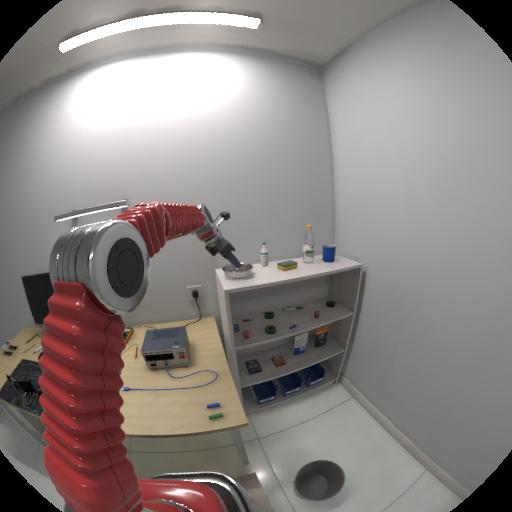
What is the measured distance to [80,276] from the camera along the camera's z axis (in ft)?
0.415

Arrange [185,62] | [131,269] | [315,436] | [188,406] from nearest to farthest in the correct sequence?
[131,269] → [188,406] → [185,62] → [315,436]

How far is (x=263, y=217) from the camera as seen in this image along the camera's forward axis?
1097 mm

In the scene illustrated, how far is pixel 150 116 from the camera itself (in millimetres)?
753

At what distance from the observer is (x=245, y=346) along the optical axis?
34.82 inches

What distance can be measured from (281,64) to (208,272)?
4.968 feet

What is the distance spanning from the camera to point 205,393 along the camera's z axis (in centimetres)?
57.0

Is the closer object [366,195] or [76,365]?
[76,365]

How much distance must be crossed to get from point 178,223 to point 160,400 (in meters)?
0.641

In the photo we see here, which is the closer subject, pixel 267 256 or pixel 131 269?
pixel 131 269

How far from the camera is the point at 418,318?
0.686 meters

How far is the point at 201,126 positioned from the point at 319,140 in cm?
76.3

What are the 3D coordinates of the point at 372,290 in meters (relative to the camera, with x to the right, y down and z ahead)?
(0.694, 0.206, 0.998)

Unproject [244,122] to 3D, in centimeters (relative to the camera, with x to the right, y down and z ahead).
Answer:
(-6.6, -76.6, 92.8)

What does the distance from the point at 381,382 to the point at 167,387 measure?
4.028ft

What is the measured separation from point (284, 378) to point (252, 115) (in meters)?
1.858

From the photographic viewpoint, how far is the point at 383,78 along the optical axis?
0.559m

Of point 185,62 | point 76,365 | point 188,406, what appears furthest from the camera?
point 185,62

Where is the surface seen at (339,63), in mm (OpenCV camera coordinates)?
(578, -1333, 769)

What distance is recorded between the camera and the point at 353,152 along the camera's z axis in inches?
38.17

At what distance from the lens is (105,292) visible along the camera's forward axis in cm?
14.1

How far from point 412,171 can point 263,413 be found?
1737mm

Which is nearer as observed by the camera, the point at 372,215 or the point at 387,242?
the point at 387,242
